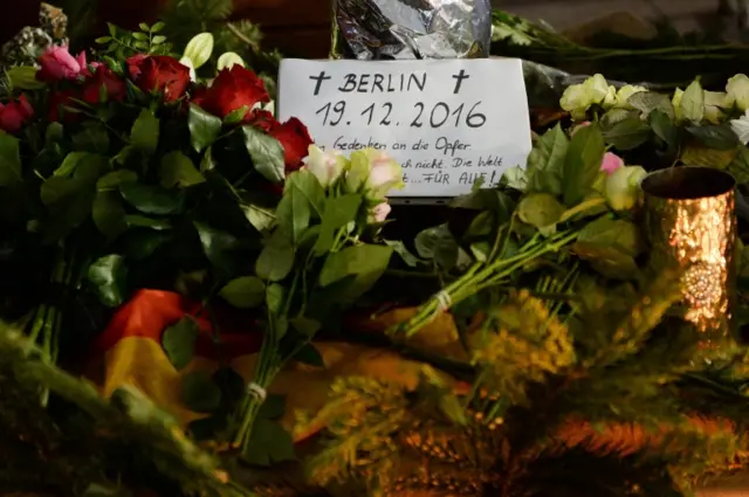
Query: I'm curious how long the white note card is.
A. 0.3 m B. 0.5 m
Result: A
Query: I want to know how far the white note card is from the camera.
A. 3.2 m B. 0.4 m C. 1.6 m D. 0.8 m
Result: C
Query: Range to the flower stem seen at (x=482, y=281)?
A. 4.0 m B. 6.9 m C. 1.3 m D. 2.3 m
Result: C
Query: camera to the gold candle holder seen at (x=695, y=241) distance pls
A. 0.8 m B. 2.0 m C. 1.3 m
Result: C
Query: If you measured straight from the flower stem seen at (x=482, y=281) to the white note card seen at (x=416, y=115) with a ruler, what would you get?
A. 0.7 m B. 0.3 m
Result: B
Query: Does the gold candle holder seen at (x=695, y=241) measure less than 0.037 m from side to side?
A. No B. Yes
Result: A
